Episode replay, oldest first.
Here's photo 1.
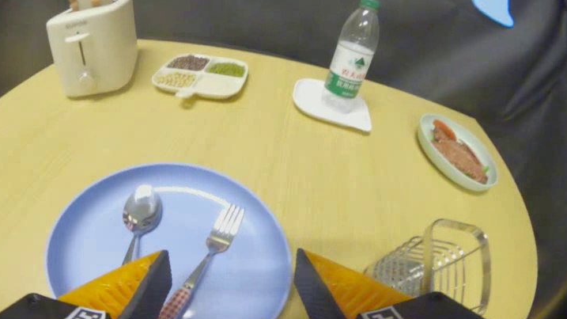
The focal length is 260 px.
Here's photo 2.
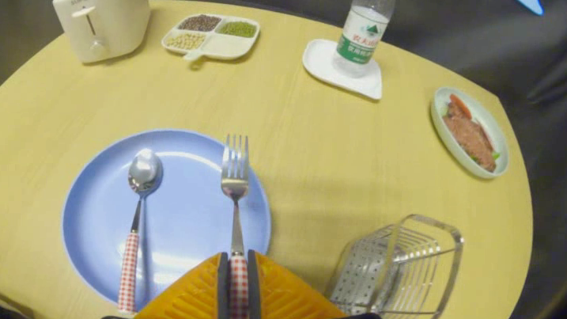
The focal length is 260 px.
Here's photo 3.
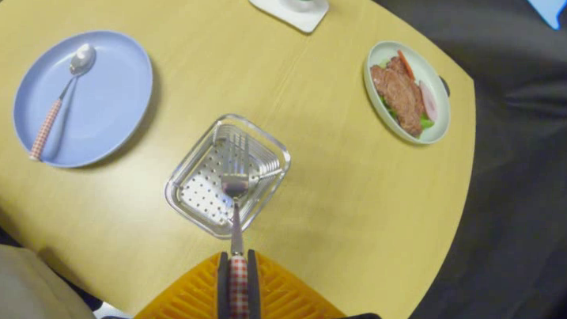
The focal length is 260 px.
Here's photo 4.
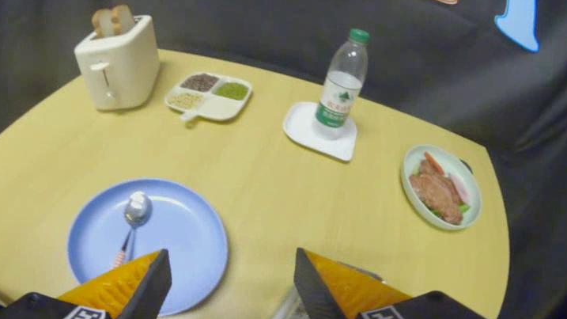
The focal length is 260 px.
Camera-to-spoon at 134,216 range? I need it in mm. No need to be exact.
300 mm
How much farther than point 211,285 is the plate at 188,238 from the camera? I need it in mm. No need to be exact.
56 mm
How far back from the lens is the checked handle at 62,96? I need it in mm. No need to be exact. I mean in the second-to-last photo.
241 mm
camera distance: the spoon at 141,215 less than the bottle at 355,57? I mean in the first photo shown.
Yes
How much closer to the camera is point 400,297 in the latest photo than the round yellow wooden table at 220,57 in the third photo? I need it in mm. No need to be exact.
248 mm
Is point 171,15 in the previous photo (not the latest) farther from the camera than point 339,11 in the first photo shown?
No
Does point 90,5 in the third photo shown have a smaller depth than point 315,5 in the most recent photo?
Yes
